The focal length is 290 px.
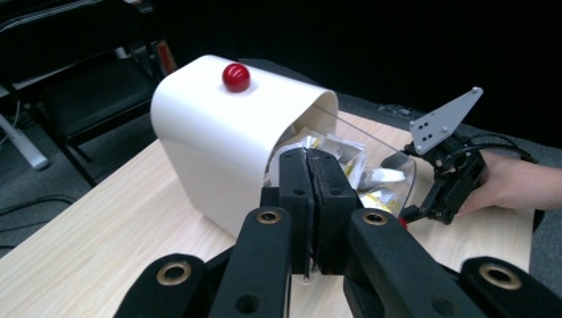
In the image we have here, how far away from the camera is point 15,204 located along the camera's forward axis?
1.312 meters

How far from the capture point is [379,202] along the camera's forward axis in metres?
0.267

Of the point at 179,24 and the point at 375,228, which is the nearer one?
the point at 375,228

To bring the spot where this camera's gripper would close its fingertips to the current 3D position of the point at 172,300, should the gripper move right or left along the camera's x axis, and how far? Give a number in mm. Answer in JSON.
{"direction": "left", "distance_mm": 29}

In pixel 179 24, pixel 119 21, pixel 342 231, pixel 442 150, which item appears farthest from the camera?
pixel 179 24

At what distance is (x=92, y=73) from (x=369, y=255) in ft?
4.953

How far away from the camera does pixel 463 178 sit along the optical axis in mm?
332

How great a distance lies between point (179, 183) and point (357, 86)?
4.032 ft

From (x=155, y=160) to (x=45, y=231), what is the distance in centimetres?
19.0

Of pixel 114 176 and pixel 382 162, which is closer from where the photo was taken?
pixel 382 162

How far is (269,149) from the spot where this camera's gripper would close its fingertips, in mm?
112

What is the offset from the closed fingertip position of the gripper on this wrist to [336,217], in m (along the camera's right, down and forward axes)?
(0.006, 0.009, -0.031)

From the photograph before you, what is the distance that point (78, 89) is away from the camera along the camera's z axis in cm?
116.1

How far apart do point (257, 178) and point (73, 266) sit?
1.098ft

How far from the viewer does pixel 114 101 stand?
3.524 feet

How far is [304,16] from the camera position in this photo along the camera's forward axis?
4.478ft

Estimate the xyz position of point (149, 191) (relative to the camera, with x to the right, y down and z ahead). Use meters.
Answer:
(-0.217, 0.053, 0.472)

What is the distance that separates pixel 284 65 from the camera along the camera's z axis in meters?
1.631

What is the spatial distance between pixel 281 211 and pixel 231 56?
1816 millimetres

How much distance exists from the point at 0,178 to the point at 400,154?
1923 mm

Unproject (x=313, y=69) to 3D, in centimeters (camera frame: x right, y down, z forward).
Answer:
(17.4, -48.4, 154.9)

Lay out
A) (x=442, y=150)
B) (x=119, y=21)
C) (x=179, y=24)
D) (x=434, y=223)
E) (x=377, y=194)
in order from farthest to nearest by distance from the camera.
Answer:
(x=179, y=24)
(x=119, y=21)
(x=434, y=223)
(x=442, y=150)
(x=377, y=194)

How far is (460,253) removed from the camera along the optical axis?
36.0 cm

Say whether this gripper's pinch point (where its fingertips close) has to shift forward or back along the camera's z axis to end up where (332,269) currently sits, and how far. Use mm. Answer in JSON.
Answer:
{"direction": "back", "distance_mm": 27}

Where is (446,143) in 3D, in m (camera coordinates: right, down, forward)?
(0.188, -0.018, 0.327)

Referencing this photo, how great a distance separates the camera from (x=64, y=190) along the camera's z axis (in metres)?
1.356

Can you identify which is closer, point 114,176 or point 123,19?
point 114,176
